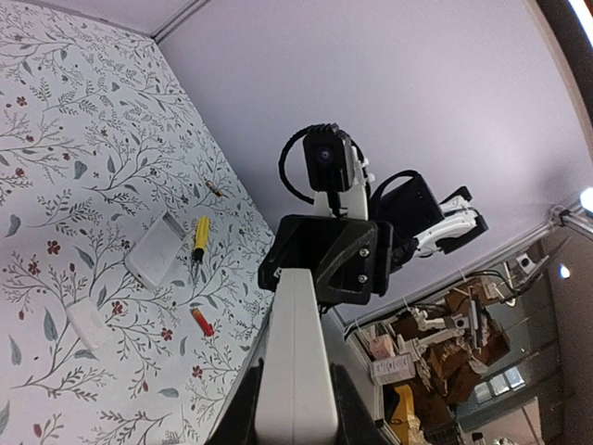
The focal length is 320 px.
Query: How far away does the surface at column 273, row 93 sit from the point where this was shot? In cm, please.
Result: 75.5
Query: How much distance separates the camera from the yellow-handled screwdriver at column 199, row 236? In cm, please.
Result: 49.4
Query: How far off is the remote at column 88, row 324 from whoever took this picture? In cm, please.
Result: 25.5
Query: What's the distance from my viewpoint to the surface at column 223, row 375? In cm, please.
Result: 39.2
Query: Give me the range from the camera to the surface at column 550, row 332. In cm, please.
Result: 337.3
